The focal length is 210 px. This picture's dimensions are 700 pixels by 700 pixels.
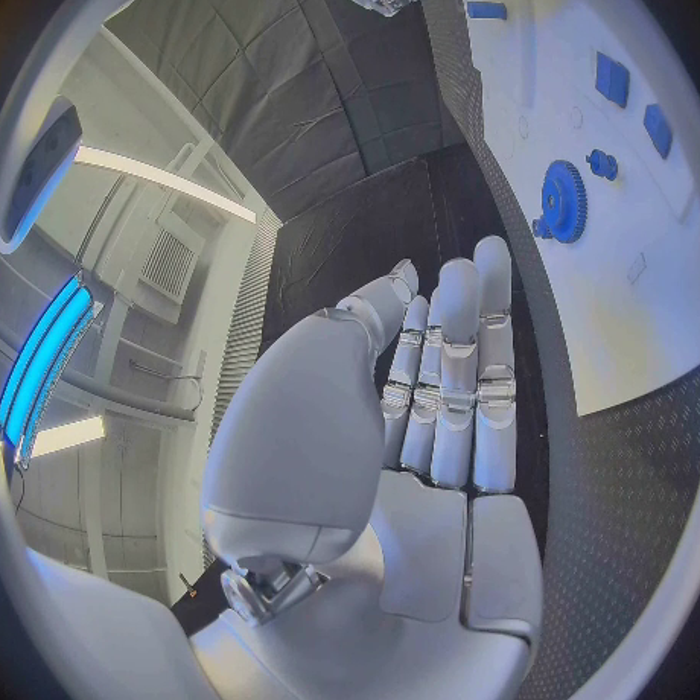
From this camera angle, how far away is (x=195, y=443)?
1333mm

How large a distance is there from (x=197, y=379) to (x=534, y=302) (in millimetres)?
2047

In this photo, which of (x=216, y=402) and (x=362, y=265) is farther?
(x=216, y=402)

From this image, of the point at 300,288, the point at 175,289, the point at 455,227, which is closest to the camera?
the point at 455,227

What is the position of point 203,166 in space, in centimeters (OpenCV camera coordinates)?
(-175.6, -172.1, 170.1)

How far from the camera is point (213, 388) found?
137.7 centimetres

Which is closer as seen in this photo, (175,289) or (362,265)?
(362,265)

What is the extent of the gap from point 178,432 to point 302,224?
163.7 cm

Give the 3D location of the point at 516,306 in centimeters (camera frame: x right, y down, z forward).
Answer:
(59.0, -12.3, 57.6)

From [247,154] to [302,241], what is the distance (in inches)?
23.21

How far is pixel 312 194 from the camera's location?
1.153 meters

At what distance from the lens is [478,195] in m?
0.710

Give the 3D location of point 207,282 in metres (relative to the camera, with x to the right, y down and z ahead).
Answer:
(-1.473, -0.554, 1.790)

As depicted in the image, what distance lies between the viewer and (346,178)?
1.075m

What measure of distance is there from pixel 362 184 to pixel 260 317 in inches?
34.11

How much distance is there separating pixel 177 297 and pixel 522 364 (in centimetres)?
235.8

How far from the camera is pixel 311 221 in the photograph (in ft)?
3.708

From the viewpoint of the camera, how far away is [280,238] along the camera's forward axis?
1235mm

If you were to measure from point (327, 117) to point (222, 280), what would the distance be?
1.443m

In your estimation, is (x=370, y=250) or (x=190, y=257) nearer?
(x=370, y=250)

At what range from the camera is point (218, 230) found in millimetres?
1977

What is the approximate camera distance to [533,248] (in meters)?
0.184

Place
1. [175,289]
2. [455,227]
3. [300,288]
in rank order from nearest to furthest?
[455,227] < [300,288] < [175,289]
